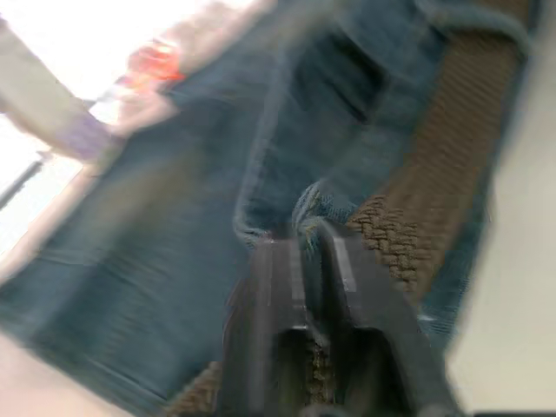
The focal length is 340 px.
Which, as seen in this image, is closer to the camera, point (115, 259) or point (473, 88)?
point (473, 88)

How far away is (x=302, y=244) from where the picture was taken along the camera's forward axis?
7.8 centimetres

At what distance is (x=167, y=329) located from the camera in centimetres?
18.6

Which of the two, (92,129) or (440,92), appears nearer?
(440,92)

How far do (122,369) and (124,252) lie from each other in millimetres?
93

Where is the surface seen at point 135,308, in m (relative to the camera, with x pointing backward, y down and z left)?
(-0.210, 0.061, 0.088)

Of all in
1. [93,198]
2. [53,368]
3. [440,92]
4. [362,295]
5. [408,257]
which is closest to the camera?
[362,295]

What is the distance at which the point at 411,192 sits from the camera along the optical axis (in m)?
0.12

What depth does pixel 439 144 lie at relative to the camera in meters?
0.14

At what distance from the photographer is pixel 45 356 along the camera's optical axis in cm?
22.6

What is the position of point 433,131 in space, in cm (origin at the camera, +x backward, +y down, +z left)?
(-14.4, -3.3, -6.5)

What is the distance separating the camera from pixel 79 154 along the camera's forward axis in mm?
395

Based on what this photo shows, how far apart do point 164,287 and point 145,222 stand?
0.07m

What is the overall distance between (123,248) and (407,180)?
0.21 metres

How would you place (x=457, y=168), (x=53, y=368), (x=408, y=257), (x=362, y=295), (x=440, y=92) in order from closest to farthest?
(x=362, y=295)
(x=408, y=257)
(x=457, y=168)
(x=440, y=92)
(x=53, y=368)

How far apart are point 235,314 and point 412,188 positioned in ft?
0.28

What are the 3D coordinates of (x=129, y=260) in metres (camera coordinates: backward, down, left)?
(-0.244, 0.036, 0.106)

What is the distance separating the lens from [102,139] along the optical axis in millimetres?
408

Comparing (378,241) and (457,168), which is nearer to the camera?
(378,241)

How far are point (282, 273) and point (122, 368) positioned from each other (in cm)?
16.3

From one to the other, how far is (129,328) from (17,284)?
0.616 ft

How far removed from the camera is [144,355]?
0.18 m

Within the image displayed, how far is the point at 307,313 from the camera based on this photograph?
6.1 cm
